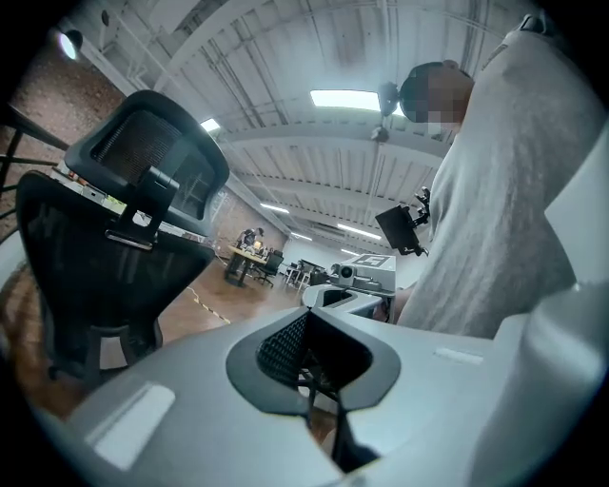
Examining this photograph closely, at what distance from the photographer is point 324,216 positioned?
198.13 inches

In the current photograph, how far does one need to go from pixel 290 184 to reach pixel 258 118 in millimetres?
1899

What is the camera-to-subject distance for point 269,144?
2.237m

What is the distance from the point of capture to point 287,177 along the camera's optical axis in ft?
12.280

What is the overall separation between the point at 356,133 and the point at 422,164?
0.948m

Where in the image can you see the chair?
(106,258)

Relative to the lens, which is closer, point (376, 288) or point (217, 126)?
point (376, 288)

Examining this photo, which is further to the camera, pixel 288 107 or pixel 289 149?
pixel 289 149

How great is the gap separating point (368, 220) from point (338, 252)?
5.382 feet

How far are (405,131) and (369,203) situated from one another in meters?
1.604

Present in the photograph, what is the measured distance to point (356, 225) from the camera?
4.794m

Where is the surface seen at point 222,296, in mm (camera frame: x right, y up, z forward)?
(-1479, -984, 2229)

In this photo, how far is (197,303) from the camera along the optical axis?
1619 mm

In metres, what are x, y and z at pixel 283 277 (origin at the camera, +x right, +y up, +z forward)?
(-0.893, -1.416, 5.380)

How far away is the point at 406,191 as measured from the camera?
2.443 m

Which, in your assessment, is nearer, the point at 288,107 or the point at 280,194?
the point at 288,107

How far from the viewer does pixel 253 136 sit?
225.6cm

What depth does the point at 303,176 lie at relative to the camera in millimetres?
3433
